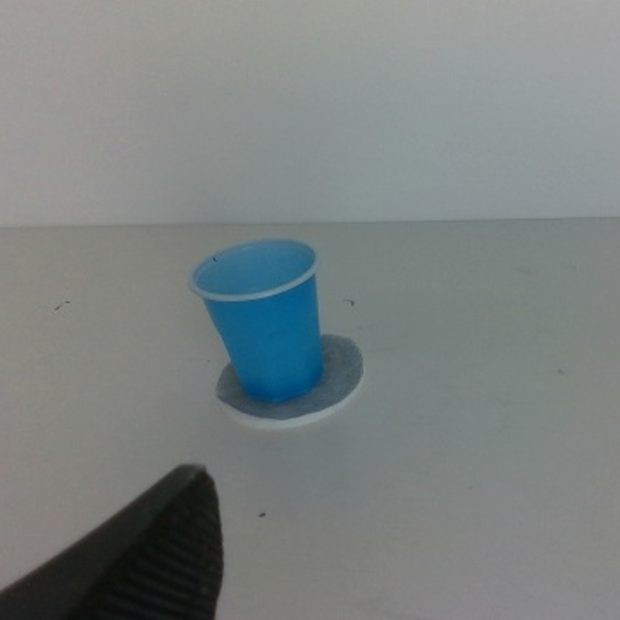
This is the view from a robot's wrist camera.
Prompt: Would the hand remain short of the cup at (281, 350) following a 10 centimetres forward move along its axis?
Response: Yes

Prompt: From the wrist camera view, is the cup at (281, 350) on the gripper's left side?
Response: Yes

